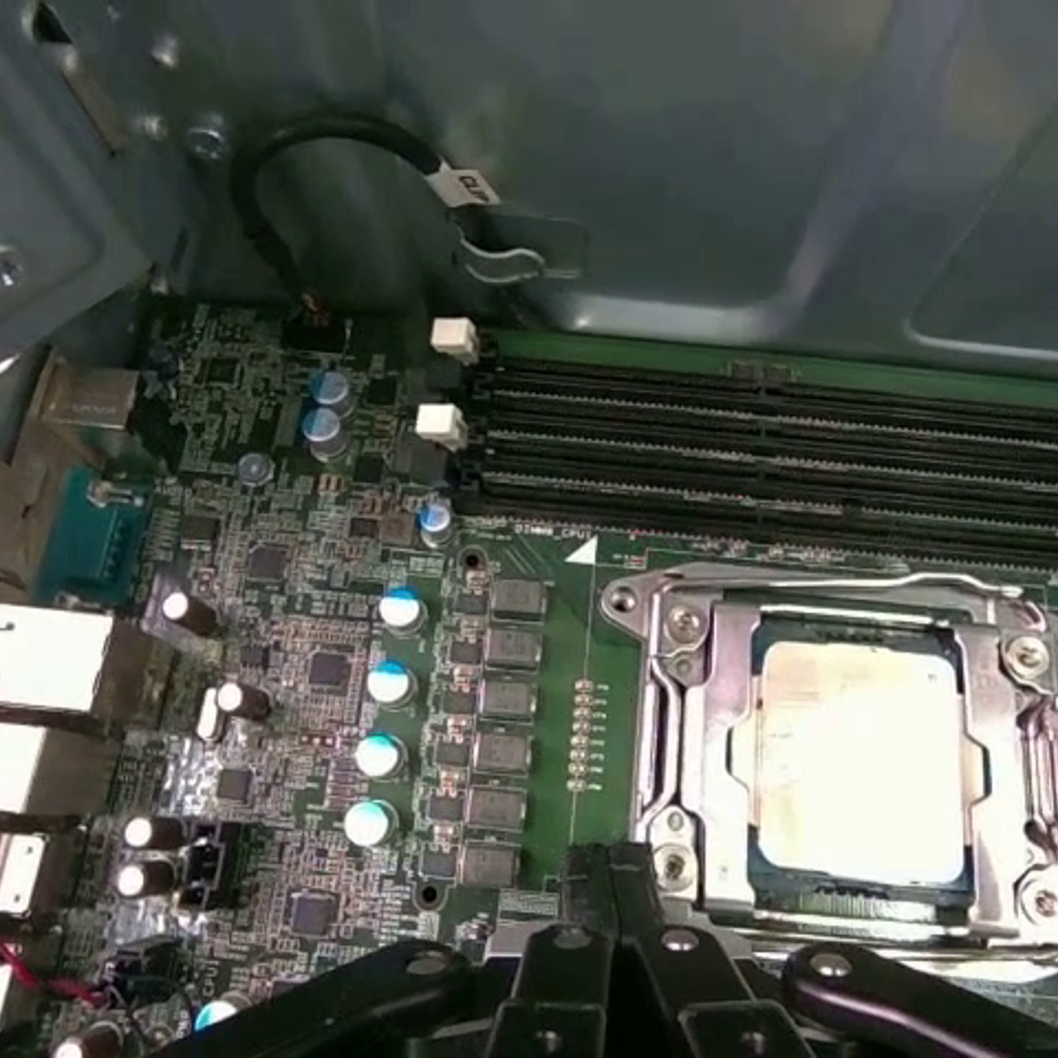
What's the distance to the cpu from the camera position, in metres?
0.167 m
0.09 m wide hole, the cpu pass or not
yes
how far away is the green motherboard from the camera in this shot
Measure in metres.
0.184 m
